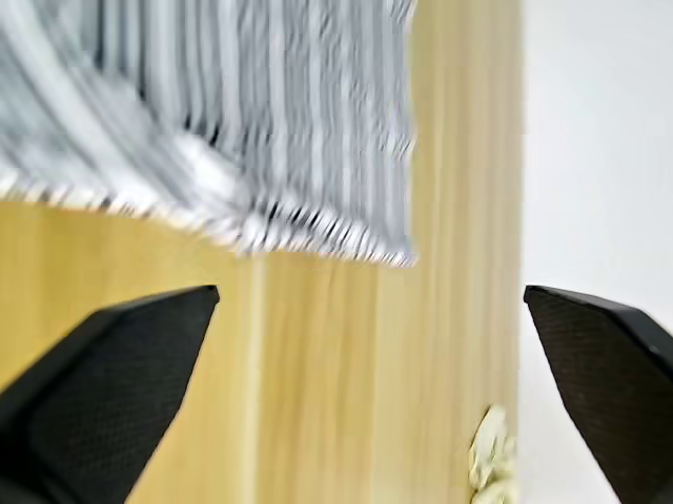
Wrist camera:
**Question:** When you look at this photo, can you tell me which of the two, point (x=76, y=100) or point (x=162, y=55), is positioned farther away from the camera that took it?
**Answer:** Point (x=162, y=55) is the more distant one.

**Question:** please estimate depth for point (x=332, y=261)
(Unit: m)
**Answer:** Looks like 0.296 m.

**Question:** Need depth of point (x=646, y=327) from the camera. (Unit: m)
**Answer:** Approximately 0.061 m.

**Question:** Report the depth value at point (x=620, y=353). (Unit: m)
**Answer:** Maybe 0.063 m.

